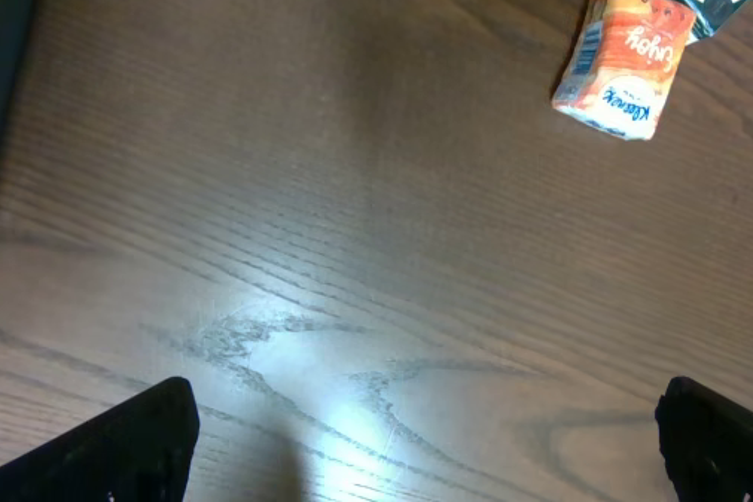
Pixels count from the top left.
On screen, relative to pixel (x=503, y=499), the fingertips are higher.
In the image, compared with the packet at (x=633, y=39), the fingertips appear lower.
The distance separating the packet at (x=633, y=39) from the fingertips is 23.2 cm.
